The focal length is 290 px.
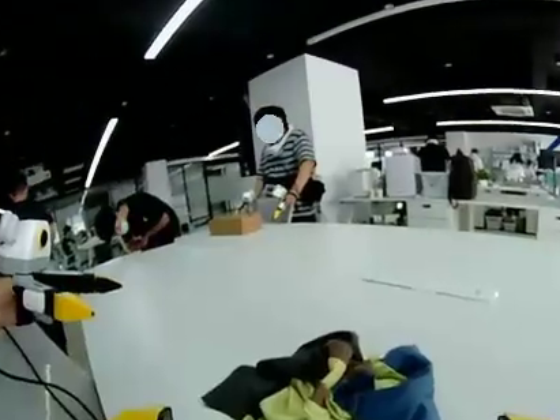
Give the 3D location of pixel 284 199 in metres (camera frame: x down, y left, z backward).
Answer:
(-0.060, -0.023, -1.702)

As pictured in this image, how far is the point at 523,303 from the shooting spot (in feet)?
1.202

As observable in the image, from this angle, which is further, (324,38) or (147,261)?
(324,38)

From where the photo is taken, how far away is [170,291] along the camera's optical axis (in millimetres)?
777

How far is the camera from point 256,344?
0.418 m

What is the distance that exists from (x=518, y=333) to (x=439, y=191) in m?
2.248

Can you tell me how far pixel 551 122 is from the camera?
3774mm

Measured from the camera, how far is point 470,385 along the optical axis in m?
0.228

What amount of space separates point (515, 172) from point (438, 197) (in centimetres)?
347.1

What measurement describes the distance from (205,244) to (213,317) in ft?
3.013

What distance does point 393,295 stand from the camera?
1.685 feet

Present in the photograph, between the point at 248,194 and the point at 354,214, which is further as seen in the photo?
the point at 354,214

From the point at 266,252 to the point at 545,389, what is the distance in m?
0.917

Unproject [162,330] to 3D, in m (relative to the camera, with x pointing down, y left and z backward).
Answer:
(0.230, 0.251, -0.525)

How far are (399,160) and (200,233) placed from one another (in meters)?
1.822

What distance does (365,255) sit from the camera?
80.7cm

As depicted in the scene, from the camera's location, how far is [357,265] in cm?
73.2

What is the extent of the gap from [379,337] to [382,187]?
261.9cm

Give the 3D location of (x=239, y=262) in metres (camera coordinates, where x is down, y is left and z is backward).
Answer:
(0.173, 0.140, -0.962)

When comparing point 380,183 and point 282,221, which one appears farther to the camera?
point 380,183

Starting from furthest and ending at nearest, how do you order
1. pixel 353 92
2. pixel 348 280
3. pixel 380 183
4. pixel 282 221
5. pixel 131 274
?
1. pixel 353 92
2. pixel 380 183
3. pixel 282 221
4. pixel 131 274
5. pixel 348 280

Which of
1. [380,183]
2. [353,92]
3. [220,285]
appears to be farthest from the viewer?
[353,92]

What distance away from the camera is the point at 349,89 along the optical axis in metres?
3.515
